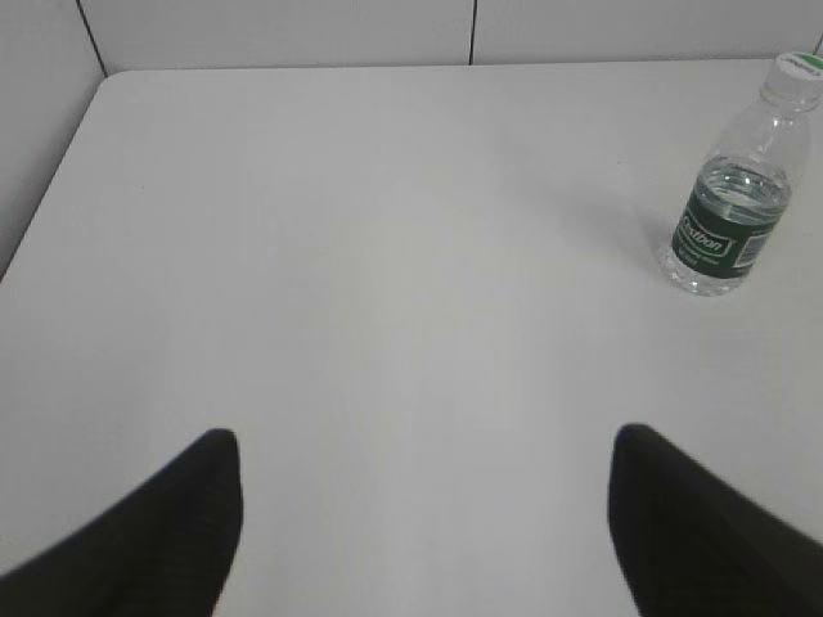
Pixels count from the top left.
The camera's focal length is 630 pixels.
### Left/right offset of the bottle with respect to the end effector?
20.8 cm to the right.

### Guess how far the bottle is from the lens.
42.4 cm.

